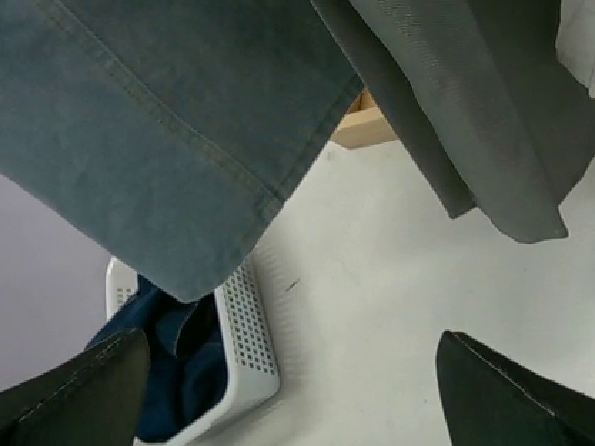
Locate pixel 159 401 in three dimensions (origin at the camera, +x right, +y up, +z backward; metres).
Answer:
(-0.169, -0.218, -0.671)

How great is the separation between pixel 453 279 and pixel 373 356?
11.9 centimetres

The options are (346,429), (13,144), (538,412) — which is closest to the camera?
(538,412)

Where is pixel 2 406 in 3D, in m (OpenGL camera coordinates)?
(-0.049, -0.030, -0.090)

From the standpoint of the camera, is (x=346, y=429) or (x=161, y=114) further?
(x=346, y=429)

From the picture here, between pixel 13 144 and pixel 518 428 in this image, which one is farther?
pixel 13 144

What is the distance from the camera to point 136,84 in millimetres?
297

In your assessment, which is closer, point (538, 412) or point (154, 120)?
point (538, 412)

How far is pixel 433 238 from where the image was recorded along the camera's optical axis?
0.569 metres

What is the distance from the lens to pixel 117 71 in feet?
0.963

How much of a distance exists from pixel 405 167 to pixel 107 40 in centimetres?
39.8

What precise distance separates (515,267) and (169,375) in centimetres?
42.8

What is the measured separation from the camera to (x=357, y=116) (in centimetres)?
62.4

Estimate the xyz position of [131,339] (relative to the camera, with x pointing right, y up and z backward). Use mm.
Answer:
(-41, -29, -137)

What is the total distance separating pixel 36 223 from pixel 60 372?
96.2 centimetres

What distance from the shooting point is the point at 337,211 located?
686mm

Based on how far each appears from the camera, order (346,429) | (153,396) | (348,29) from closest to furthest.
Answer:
(348,29)
(346,429)
(153,396)

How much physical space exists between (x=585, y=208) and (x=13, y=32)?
427 mm

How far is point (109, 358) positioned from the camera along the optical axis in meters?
0.120

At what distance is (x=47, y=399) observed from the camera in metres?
0.093

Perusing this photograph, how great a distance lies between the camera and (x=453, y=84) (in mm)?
229

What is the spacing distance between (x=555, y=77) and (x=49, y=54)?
0.243 meters

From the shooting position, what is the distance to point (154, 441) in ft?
2.241
